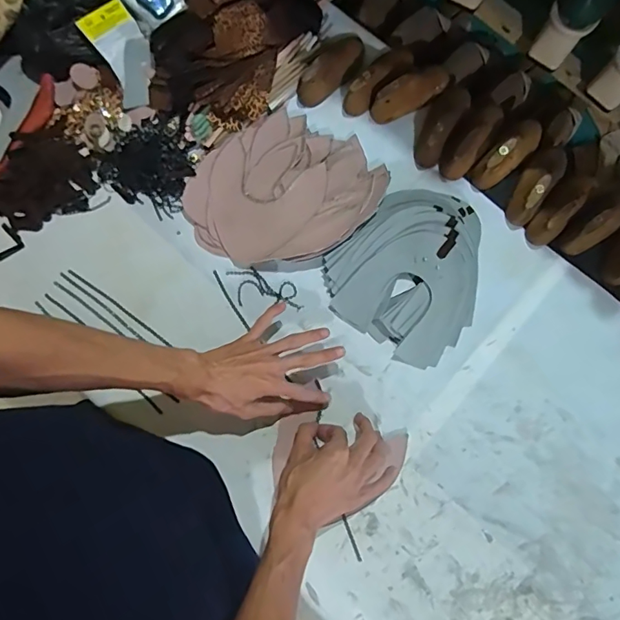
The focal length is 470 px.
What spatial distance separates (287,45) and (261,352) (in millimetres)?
471

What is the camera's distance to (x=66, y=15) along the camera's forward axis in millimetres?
665

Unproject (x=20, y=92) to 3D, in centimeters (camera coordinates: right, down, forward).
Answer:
(-43.7, -32.9, 71.7)

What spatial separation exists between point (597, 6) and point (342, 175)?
1.176 feet

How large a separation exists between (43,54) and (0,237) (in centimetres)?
26.5

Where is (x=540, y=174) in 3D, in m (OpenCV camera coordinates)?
(0.320, -0.187, 0.628)

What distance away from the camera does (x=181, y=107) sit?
0.679 meters

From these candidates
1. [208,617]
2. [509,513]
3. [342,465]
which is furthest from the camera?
[509,513]

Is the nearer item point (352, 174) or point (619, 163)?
point (352, 174)

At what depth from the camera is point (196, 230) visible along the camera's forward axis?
26.60 inches

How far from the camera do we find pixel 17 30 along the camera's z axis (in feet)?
2.193

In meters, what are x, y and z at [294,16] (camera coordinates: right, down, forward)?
(-0.022, -0.445, 0.700)

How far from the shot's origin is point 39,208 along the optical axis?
0.680 metres

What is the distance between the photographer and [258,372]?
548 millimetres

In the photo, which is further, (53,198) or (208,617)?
(53,198)

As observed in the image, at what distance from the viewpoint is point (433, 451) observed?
61.3cm

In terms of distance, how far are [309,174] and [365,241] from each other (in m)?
0.129

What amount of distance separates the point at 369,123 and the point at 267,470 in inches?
20.81

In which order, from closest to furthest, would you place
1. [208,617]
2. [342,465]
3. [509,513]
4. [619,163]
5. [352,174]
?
[208,617] < [342,465] < [509,513] < [352,174] < [619,163]

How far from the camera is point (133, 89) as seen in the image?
2.274 ft

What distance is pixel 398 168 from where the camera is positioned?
26.94 inches

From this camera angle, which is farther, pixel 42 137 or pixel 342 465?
pixel 42 137

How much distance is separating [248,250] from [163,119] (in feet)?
0.799
